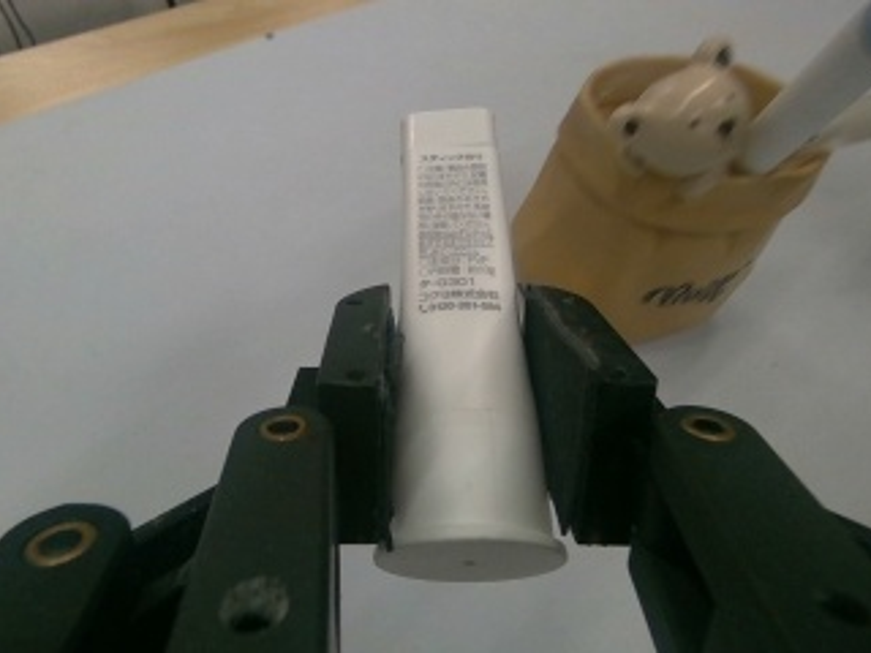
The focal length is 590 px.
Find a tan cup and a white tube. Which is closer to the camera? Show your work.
Tan cup: at (643, 248), depth ≈ 17.9 cm
White tube: at (472, 523), depth ≈ 7.6 cm
Compare the depths: 7.6 < 17.9
Closer to the camera: white tube
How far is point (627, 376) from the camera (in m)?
0.065
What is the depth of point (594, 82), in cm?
18.7
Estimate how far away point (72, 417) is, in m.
0.189
